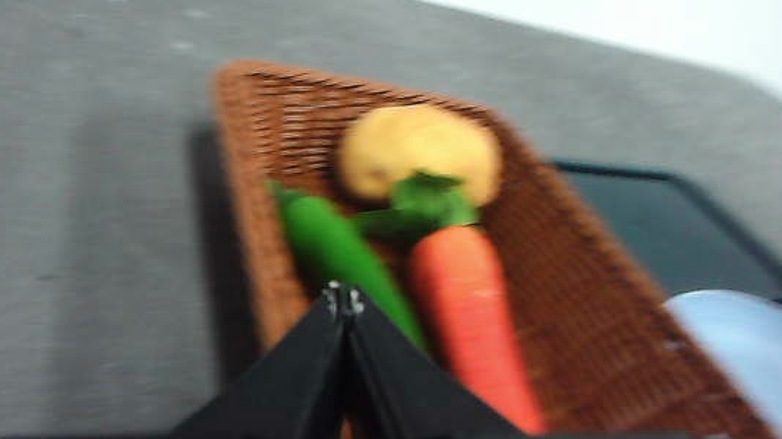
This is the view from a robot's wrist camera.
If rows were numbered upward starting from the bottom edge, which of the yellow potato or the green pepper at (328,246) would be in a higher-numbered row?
the yellow potato
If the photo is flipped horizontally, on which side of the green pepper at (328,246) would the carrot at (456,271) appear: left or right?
left
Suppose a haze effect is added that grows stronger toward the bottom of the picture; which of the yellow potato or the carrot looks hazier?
the carrot
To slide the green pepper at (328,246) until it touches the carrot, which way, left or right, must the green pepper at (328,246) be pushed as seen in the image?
right
